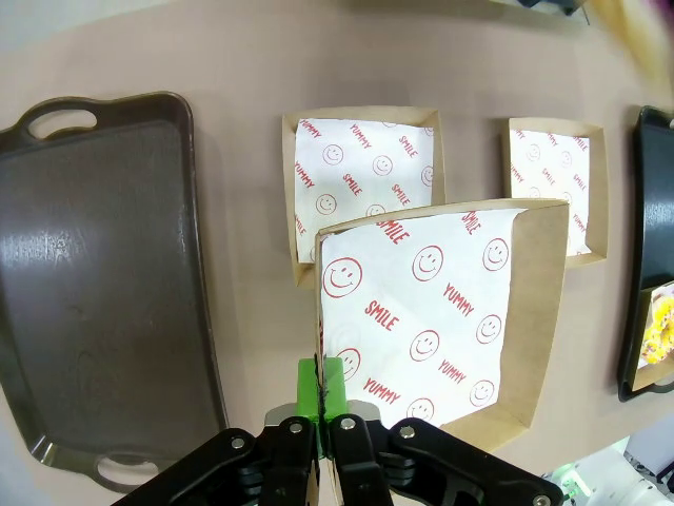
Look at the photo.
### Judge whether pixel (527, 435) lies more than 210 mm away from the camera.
Yes

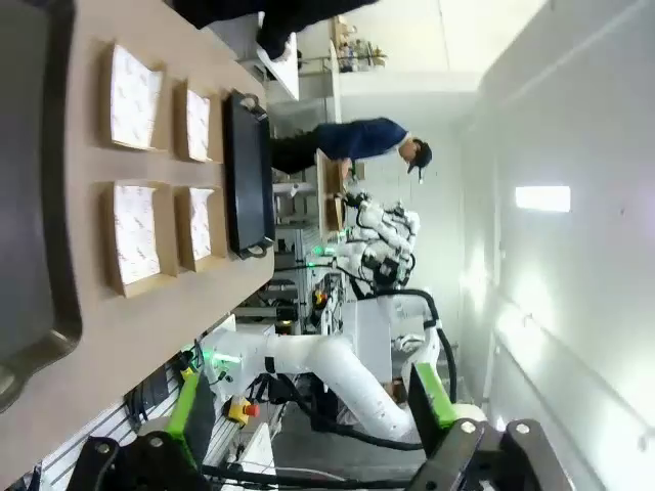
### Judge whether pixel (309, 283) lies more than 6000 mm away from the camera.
No

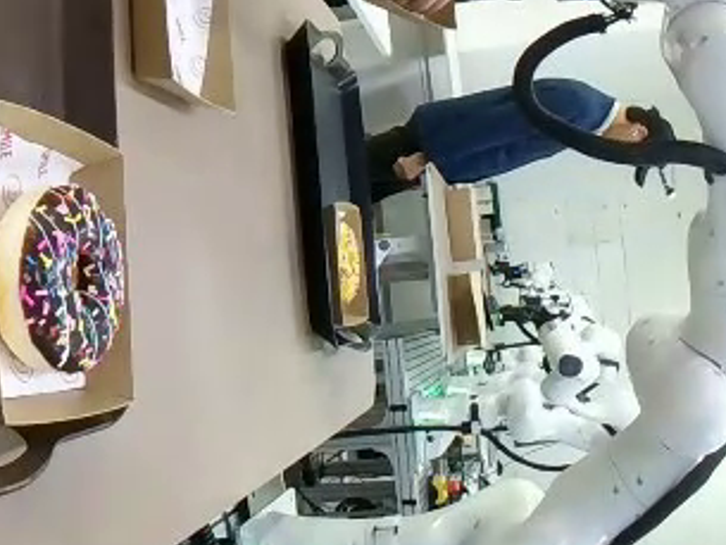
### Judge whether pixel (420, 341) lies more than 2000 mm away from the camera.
Yes

